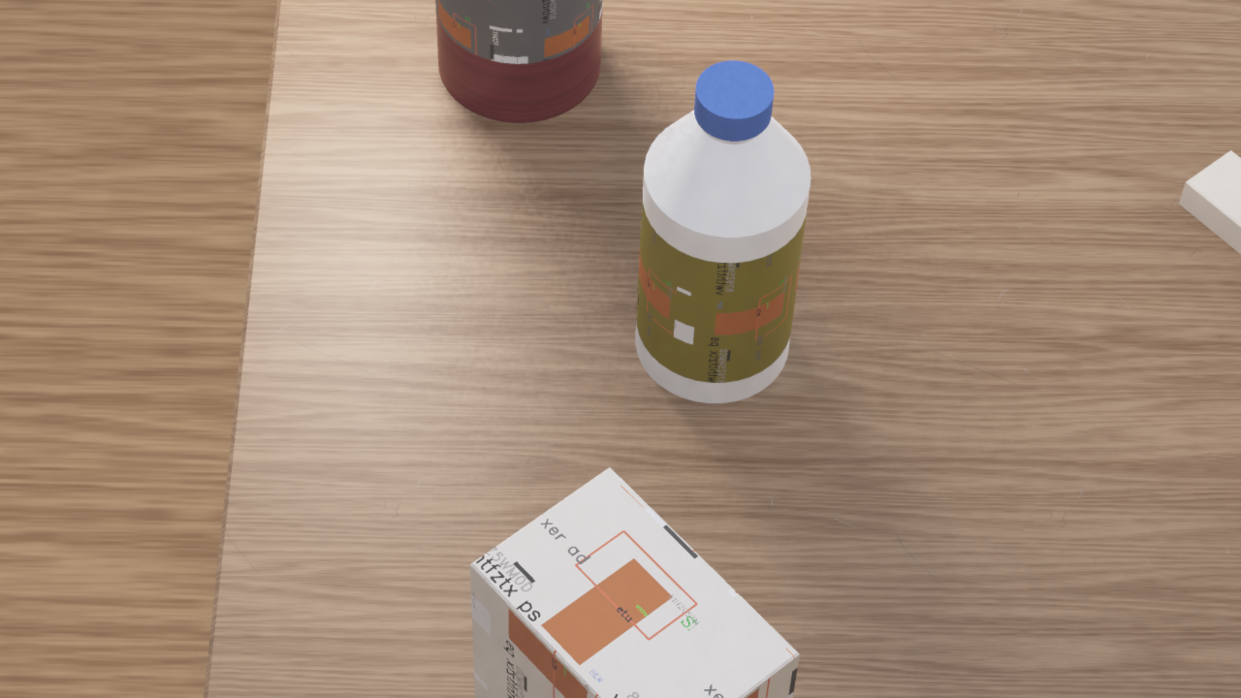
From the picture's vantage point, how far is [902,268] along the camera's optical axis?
1.16m

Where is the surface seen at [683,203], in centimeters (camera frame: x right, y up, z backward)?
(2.4, 5.7, -102.7)

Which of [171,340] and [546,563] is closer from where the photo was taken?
[546,563]

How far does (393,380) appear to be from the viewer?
1.12 meters

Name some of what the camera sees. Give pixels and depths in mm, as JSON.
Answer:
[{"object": "bottle", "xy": [720, 241], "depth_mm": 1029}]

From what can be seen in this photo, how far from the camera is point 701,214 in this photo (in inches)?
40.34

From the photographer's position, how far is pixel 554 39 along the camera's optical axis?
3.831 feet

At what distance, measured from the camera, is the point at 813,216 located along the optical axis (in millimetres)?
1179

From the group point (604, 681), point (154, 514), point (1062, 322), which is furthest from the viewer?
point (154, 514)

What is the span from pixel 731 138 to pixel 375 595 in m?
0.23

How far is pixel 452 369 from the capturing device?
3.685 ft

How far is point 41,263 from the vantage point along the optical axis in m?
2.00

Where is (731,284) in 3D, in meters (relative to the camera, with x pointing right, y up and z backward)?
(0.044, 0.026, -1.050)

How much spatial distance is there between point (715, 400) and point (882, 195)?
0.460 feet

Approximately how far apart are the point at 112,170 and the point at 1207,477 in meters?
1.17

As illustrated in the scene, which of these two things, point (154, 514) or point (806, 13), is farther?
point (154, 514)

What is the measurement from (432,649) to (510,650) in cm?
16.7

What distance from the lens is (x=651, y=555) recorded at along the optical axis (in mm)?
869
